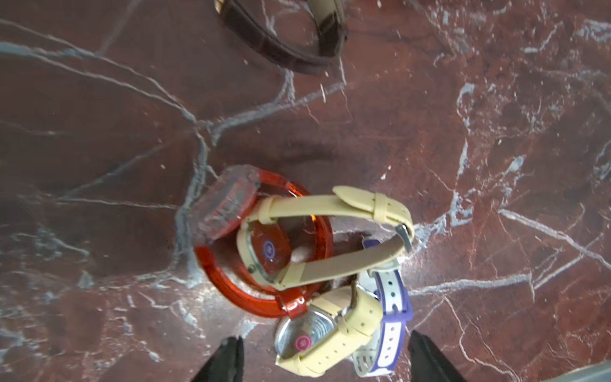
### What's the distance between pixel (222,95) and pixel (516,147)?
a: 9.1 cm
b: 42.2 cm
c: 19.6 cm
c

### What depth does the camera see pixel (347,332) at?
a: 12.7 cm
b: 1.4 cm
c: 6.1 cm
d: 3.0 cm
a

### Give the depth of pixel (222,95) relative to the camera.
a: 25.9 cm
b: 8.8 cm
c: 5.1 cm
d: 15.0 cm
d

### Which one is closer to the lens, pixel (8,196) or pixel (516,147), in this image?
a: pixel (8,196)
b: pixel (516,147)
a

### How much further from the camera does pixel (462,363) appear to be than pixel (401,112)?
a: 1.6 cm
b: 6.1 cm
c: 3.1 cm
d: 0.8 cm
c

